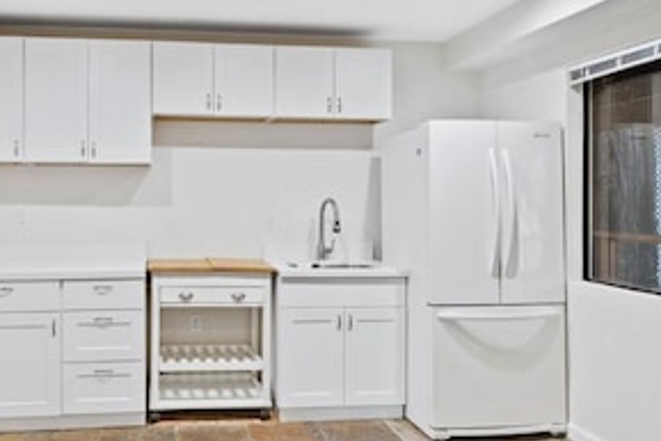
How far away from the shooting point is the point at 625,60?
3.47 meters

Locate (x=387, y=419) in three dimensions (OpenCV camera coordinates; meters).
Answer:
(0.31, 1.18, 4.11)

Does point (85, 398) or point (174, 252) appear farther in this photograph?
point (174, 252)

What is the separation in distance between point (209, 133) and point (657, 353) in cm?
279

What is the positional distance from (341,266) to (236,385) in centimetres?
98

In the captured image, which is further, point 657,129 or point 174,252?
point 174,252

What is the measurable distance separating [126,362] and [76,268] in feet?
1.99

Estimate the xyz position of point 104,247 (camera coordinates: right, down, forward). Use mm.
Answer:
(-1501, 178, 4211)

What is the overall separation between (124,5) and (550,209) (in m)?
2.64

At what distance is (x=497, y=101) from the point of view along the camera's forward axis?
184 inches

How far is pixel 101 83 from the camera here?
12.7 feet

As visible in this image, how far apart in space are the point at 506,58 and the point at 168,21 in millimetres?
2152

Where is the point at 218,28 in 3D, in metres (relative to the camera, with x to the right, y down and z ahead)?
(-0.73, -1.24, 4.17)

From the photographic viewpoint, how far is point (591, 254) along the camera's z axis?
3.91 meters

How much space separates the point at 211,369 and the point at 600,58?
275cm

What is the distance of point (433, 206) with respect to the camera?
377 cm

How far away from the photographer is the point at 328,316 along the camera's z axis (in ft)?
13.1

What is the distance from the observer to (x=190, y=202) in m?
4.37

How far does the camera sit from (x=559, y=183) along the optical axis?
3.92 meters

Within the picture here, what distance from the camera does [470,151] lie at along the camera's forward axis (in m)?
3.78
